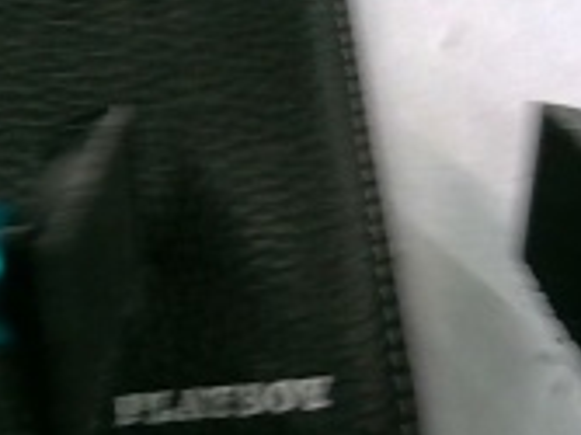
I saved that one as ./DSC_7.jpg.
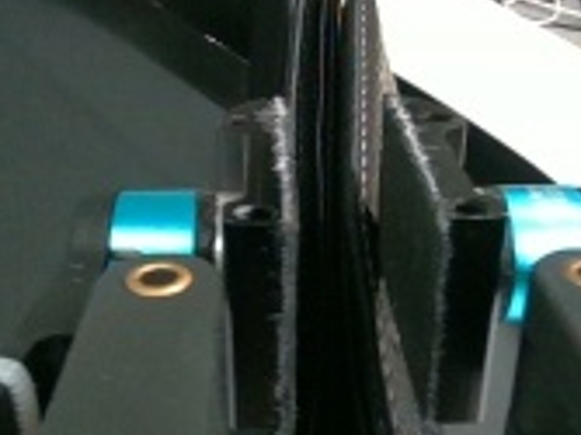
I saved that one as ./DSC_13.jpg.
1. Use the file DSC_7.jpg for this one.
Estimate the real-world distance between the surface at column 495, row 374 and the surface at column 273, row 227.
approx. 3.7 centimeters
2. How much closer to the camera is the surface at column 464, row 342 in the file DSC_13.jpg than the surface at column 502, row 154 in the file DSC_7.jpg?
2.7 centimeters
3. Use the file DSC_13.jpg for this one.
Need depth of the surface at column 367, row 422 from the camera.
approx. 10.5 centimeters
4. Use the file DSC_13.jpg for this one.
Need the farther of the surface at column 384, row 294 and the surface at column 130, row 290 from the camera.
the surface at column 384, row 294
